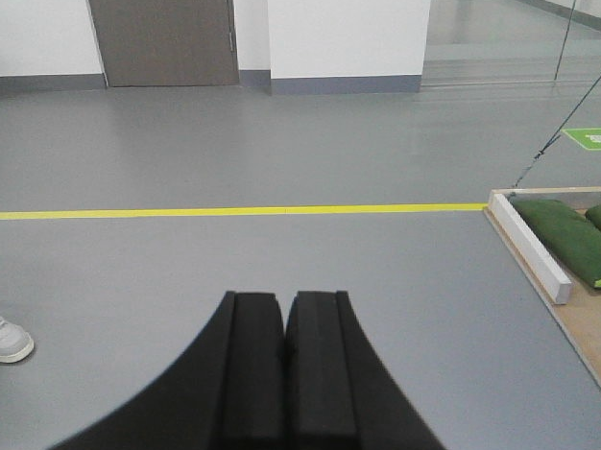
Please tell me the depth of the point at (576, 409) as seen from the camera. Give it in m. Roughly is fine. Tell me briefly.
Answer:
1.1 meters.
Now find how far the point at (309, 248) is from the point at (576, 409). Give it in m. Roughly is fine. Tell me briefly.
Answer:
approx 0.9 meters
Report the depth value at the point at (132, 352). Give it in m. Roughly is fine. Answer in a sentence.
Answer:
It's roughly 1.3 meters from the lens.
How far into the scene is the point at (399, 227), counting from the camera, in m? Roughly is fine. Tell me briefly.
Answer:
Somewhere near 1.7 meters.
